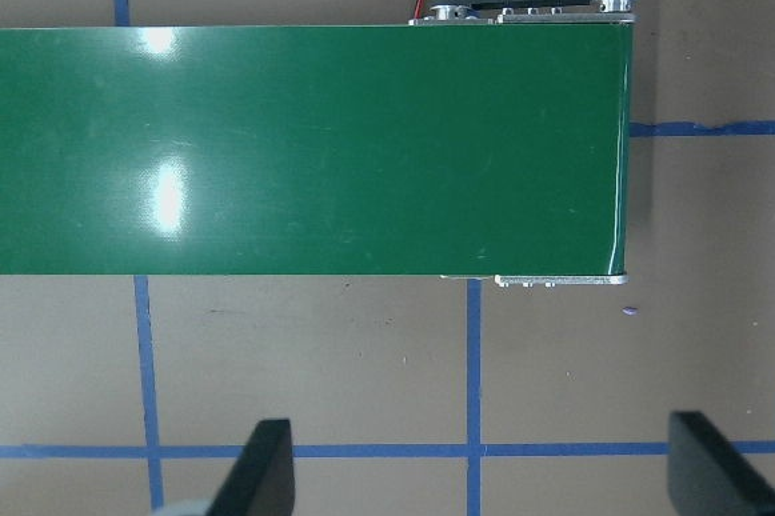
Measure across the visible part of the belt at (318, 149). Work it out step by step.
Real size ≈ 14.9 cm
Edge pixels: (318, 27), (318, 274)
Size in the image = 274 − 27 = 247 px
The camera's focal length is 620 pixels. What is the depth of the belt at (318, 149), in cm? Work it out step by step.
Distance from the camera = focal length × real size ÷ size in the image = 620 × 14.9 ÷ 247 = 37.4 cm
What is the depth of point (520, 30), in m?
0.359
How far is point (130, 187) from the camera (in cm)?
38.0
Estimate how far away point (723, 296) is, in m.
0.449
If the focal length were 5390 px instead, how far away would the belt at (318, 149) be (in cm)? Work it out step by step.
Distance from the camera = focal length × real size ÷ size in the image = 5390 × 14.9 ÷ 247 = 325.1 cm
